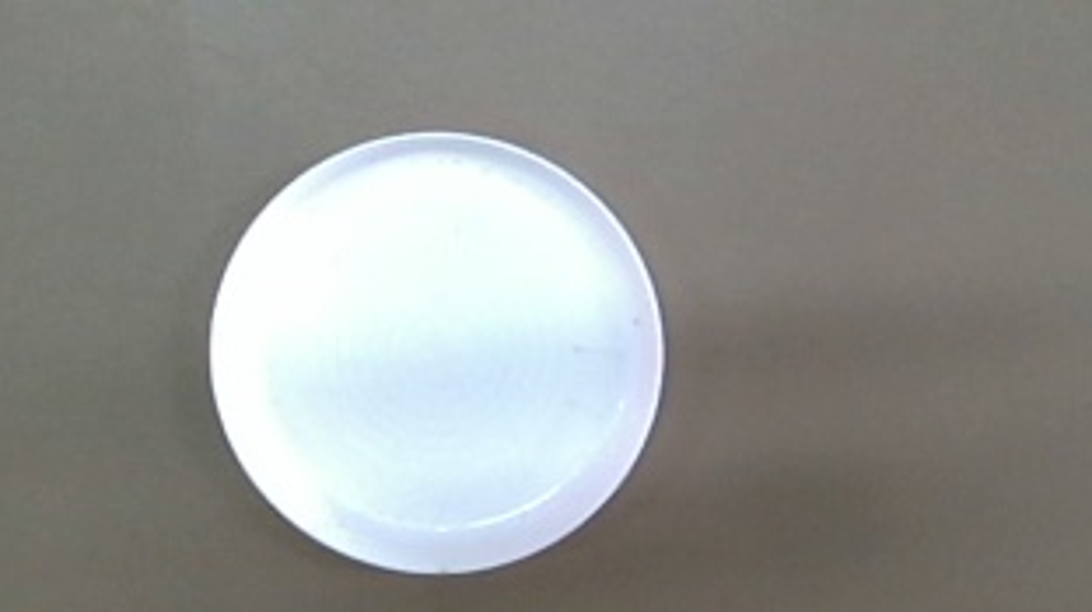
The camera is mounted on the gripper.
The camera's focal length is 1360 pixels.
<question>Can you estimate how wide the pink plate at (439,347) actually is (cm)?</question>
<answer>Roughly 18.6cm</answer>
